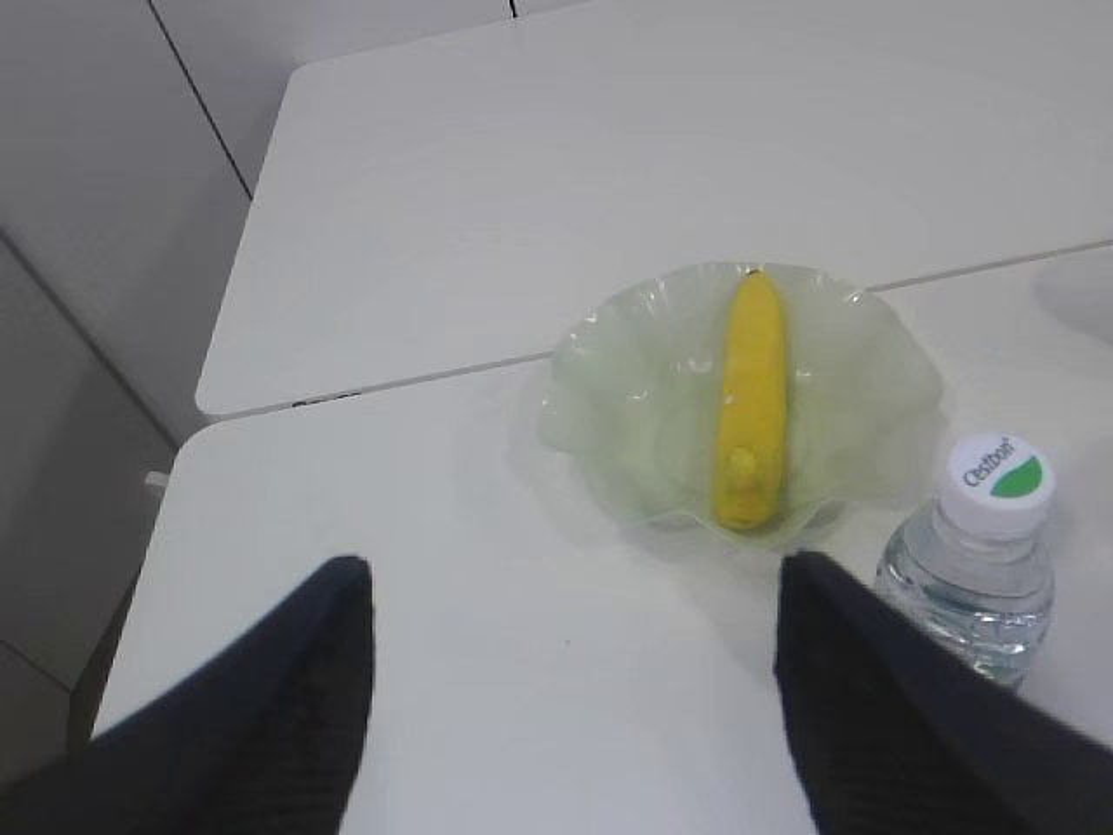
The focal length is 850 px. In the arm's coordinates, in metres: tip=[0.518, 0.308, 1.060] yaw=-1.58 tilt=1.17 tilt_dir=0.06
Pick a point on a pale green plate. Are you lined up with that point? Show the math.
Pale green plate: pixel (632, 404)
Where the gripper would land if lowered straight down: below the picture
Gap right in the picture ≈ 0.001 m
Gap up in the picture ≈ 0.319 m
Picture right, in the arm's axes = (cos(yaw), sin(yaw)) = (cos(-1.58), sin(-1.58)) = (-0.009, -1.000)
Picture up, in the arm's axes = (-sin(yaw), cos(yaw)) = (1.000, -0.009)
Move = gap right × picture right + gap up × picture up = 0.001 × (-0.009, -1.000) + 0.319 × (1.000, -0.009) = (0.319, -0.004) m
Target = tip + move = (0.518, 0.308) + (0.319, -0.004) = (0.837, 0.304) m
Length of the move = √(0.319² + (-0.004)²) = 0.319 m
Lined up (within 0.02 m)? 0.319 ≥ 0.02, so no
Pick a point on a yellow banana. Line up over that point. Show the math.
Yellow banana: pixel (755, 399)
Where the gripper would land if lowered straight down: below the picture
Gap right in the picture ≈ 0.071 m
Gap up in the picture ≈ 0.281 m
Picture right, in the arm's axes = (cos(yaw), sin(yaw)) = (cos(-1.58), sin(-1.58)) = (-0.009, -1.000)
Picture up, in the arm's axes = (-sin(yaw), cos(yaw)) = (1.000, -0.009)
Move = gap right × picture right + gap up × picture up = 0.071 × (-0.009, -1.000) + 0.281 × (1.000, -0.009) = (0.280, -0.074) m
Target = tip + move = (0.518, 0.308) + (0.280, -0.074) = (0.798, 0.234) m
Length of the move = √(0.280² + (-0.074)²) = 0.290 m
Lined up to begin with (within 0.02 m)? 0.290 ≥ 0.02, so no
